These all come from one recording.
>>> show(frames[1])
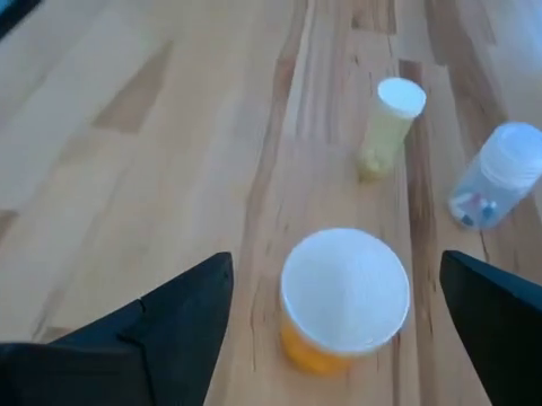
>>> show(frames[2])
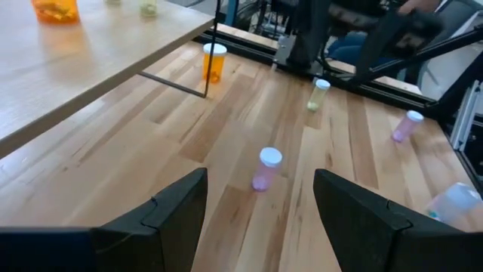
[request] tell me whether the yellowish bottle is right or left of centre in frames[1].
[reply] right
